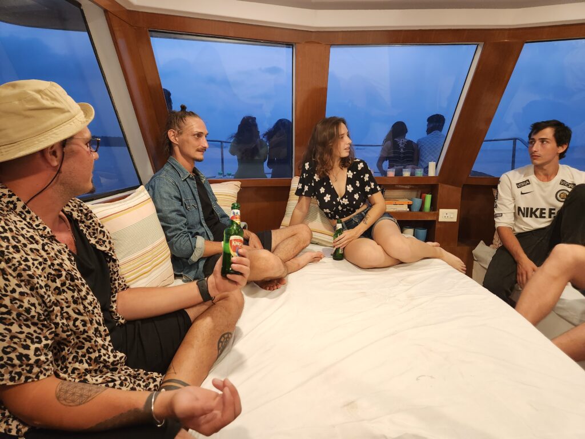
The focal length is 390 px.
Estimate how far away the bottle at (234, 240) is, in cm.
121.0
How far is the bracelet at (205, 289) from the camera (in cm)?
117.0
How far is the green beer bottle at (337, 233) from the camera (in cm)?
219.0
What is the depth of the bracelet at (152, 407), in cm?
74.0
